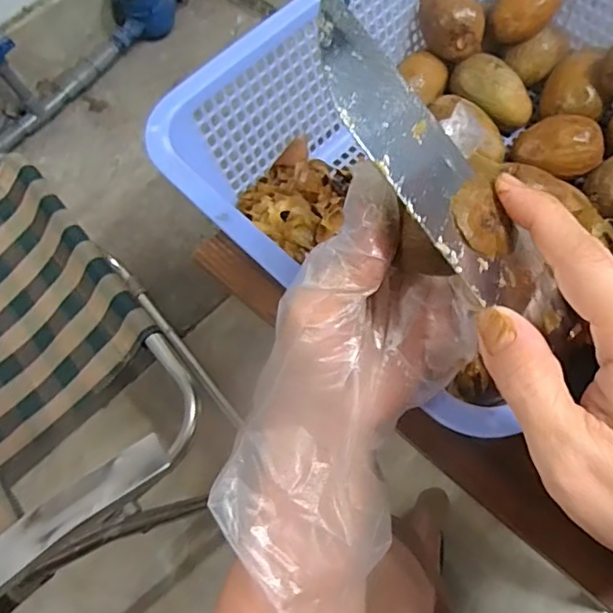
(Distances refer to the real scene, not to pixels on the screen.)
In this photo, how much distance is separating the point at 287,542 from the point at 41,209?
0.560 m

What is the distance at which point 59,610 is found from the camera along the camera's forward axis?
2.715 ft

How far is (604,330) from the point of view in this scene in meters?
0.163

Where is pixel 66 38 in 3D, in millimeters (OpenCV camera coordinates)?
(-457, -529, 1187)

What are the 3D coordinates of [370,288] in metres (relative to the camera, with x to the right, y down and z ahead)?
(0.027, -0.007, 0.214)

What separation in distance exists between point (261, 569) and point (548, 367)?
0.149 meters

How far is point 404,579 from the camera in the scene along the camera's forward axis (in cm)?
34.0

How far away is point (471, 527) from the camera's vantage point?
29.93 inches

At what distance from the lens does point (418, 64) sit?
44.7 centimetres

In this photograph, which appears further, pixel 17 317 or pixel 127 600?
pixel 127 600

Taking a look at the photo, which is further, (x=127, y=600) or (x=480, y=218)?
(x=127, y=600)

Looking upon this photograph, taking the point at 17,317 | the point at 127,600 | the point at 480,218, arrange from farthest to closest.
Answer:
the point at 127,600 > the point at 17,317 > the point at 480,218

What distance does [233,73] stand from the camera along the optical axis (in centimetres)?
37.8

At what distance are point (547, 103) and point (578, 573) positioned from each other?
0.351m

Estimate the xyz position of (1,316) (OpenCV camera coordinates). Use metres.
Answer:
(-0.331, 0.012, 0.677)

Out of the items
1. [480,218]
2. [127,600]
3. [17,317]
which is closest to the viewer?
[480,218]

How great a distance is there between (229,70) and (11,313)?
0.440 metres

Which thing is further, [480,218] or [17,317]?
[17,317]

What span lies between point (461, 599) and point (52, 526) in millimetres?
580

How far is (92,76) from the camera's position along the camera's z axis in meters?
1.197

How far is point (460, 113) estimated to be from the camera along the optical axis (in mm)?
242

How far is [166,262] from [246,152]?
660mm

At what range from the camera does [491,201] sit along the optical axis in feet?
0.626
